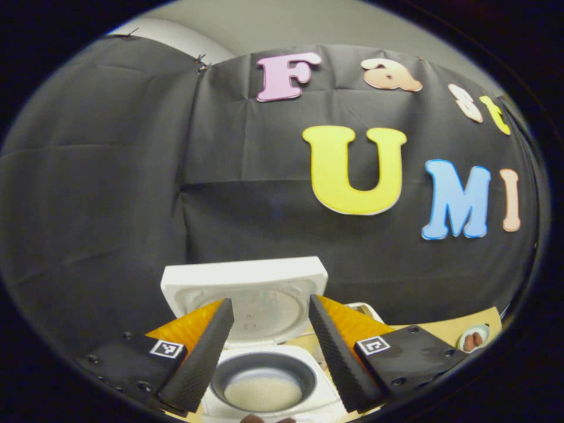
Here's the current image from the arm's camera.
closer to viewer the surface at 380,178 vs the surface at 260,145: the surface at 380,178
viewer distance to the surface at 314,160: 614 mm
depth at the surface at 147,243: 571 mm
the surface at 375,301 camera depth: 583 mm
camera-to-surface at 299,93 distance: 629 mm
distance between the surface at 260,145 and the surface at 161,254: 633 mm
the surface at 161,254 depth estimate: 620 mm
